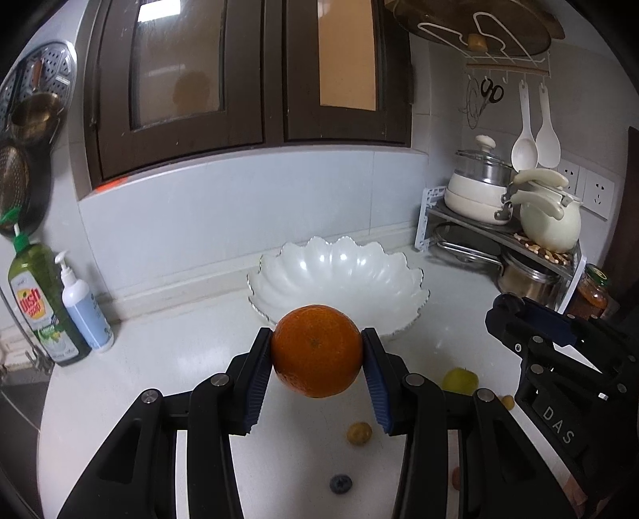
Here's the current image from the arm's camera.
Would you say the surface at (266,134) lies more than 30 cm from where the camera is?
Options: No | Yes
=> Yes
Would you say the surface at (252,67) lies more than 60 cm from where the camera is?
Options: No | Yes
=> No
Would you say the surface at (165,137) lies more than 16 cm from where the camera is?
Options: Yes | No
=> Yes
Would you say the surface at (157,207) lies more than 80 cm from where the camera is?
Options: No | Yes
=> No
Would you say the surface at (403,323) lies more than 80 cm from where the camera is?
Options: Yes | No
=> No
